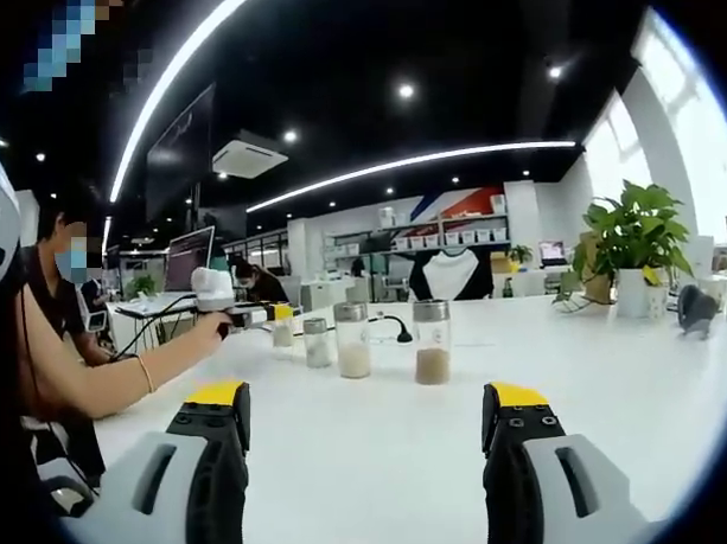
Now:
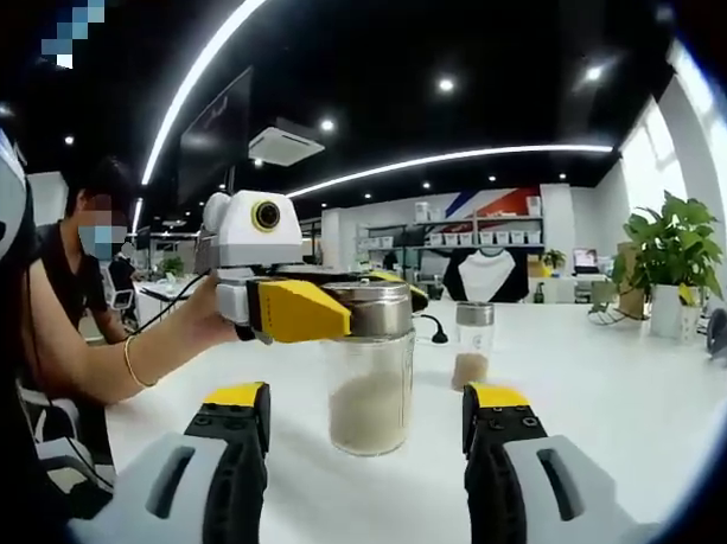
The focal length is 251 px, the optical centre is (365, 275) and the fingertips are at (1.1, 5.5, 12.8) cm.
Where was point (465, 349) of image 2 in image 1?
[426, 344]
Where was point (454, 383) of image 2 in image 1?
[417, 377]
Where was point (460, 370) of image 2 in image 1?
[422, 365]
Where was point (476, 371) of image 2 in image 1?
[437, 365]
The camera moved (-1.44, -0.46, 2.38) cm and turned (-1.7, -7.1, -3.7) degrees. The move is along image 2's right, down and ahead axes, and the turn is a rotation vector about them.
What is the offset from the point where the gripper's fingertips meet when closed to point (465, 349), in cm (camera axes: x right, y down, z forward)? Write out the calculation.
Match in image 1: (426, 344)
Lens distortion: too large to triangulate
Depth ≈ 30.7 cm
Right of the camera ≈ 13.4 cm
Down from the camera ≈ 10.0 cm
Offset = (right, down, depth) − fingertips = (13.4, 10.0, 30.7) − (1.1, 5.5, 12.8) = (12.3, 4.5, 17.9) cm
Between the fingers? no
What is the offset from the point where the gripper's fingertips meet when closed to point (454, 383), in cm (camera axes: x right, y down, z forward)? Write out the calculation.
Match in image 1: (417, 377)
Lens distortion: too large to triangulate
Depth ≈ 31.7 cm
Right of the camera ≈ 12.7 cm
Down from the camera ≈ 15.5 cm
Offset = (right, down, depth) − fingertips = (12.7, 15.5, 31.7) − (1.1, 5.5, 12.8) = (11.6, 10.0, 18.9) cm
Between the fingers? no
